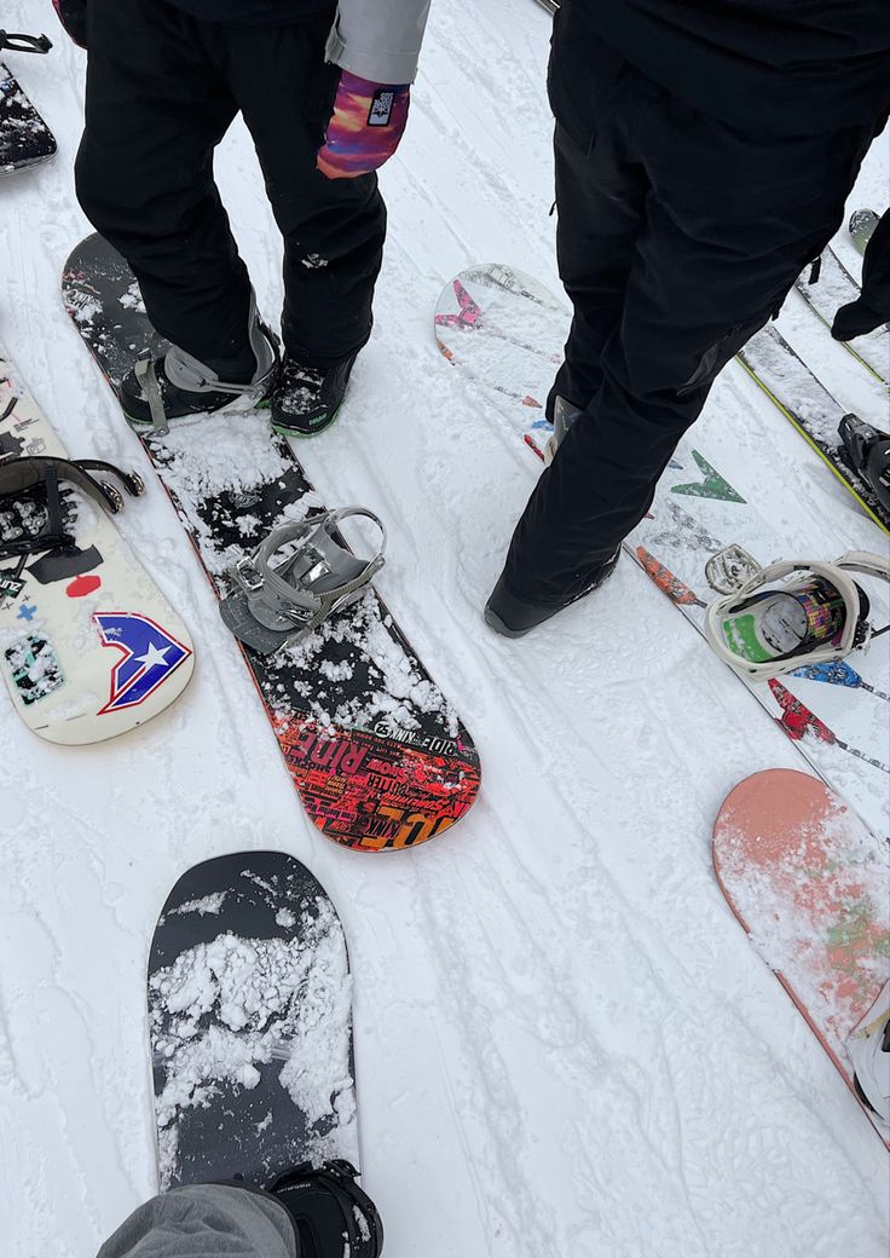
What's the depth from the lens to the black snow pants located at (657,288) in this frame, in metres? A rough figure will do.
Relative to the camera, the black snow pants located at (657,288) sits at a depth of 1.33 metres.
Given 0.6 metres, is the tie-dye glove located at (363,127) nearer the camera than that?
no
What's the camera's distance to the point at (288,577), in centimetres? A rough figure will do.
The distance between the lens and the point at (288,577) is 193 centimetres.
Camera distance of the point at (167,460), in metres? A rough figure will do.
Measured from the camera, the point at (167,460) is 2.10 metres away.
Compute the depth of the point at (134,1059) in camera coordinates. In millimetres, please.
The point at (134,1059) lies at roughly 1612 millimetres from the camera.
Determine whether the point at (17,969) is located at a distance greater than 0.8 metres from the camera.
yes
